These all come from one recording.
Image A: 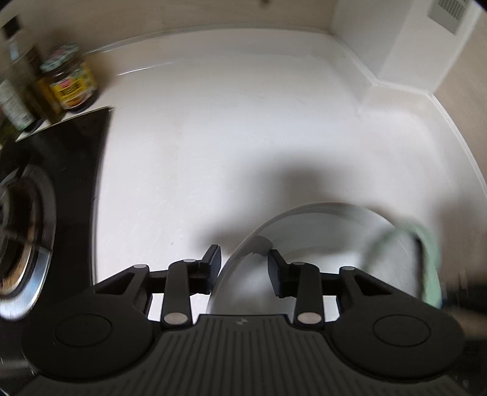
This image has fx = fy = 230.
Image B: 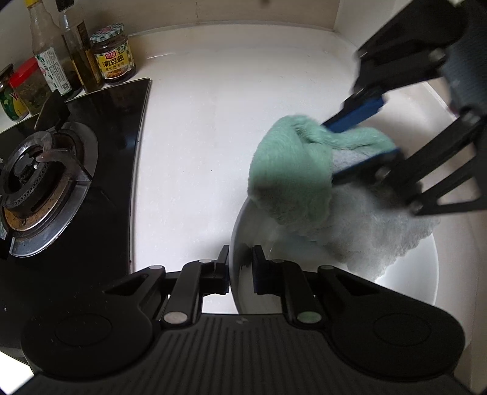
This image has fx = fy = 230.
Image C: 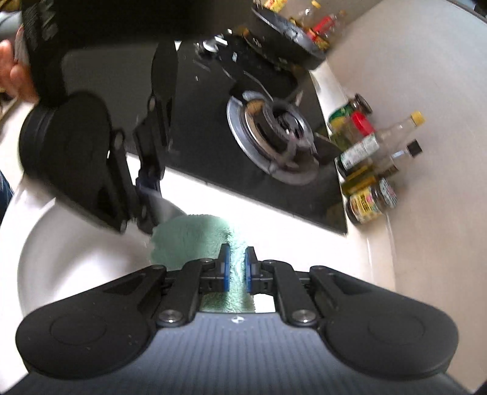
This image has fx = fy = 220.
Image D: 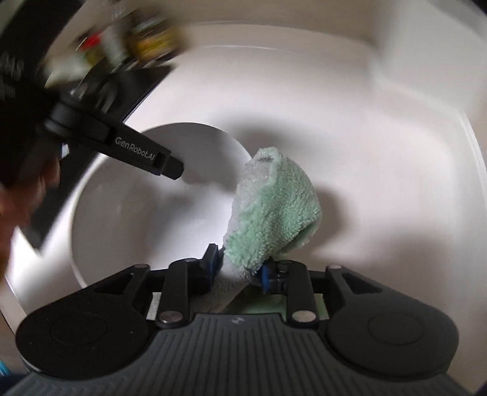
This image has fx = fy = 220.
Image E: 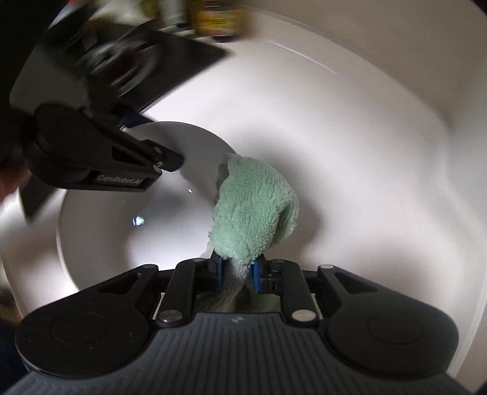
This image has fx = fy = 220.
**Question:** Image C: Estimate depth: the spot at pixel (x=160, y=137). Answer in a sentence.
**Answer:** The photo places the spot at pixel (x=160, y=137) at a depth of 6.0 inches.

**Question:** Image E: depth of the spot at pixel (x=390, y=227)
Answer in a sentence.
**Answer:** The camera's distance to the spot at pixel (x=390, y=227) comes out to 8.5 inches.

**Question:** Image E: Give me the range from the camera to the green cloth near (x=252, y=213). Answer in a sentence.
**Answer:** The green cloth near (x=252, y=213) lies at roughly 4.4 inches from the camera.

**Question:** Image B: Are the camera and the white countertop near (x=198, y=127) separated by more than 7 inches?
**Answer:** yes

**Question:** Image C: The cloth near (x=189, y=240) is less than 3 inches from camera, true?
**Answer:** no

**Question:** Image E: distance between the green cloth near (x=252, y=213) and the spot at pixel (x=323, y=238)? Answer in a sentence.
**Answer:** distance from the green cloth near (x=252, y=213) to the spot at pixel (x=323, y=238) is roughly 5.2 inches

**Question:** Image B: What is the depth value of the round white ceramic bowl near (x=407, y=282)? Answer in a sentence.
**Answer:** Seen from the camera, the round white ceramic bowl near (x=407, y=282) lies at a depth of 7.1 inches.

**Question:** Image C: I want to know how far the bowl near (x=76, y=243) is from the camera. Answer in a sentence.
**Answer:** The bowl near (x=76, y=243) sits 7.1 inches from the camera.

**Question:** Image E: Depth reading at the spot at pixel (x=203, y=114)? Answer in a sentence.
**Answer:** The distance between the lens and the spot at pixel (x=203, y=114) is 10.7 inches.

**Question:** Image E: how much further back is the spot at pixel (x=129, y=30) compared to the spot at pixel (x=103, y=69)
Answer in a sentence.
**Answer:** The additional distance from the camera to the spot at pixel (x=129, y=30), beyond the spot at pixel (x=103, y=69), is 5.0 inches.

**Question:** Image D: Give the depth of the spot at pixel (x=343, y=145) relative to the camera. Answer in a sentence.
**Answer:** The camera is separated from the spot at pixel (x=343, y=145) by 11.4 inches.

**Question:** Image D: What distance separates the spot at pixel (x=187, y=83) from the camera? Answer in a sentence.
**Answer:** The camera is separated from the spot at pixel (x=187, y=83) by 15.6 inches.

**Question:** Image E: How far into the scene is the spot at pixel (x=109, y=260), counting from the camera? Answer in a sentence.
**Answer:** The distance from the camera to the spot at pixel (x=109, y=260) is 6.2 inches.

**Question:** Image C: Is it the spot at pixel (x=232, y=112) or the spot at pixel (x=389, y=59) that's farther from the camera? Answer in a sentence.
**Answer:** Looking at the spot at pixel (x=232, y=112) and the spot at pixel (x=389, y=59), the one further back is the spot at pixel (x=389, y=59).

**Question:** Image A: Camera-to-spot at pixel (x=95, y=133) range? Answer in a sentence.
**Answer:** The camera's distance to the spot at pixel (x=95, y=133) comes out to 9.1 inches.

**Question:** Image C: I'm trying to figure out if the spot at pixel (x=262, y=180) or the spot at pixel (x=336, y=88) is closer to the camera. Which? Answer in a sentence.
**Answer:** Out of the spot at pixel (x=262, y=180) and the spot at pixel (x=336, y=88), closest to the camera is the spot at pixel (x=262, y=180).

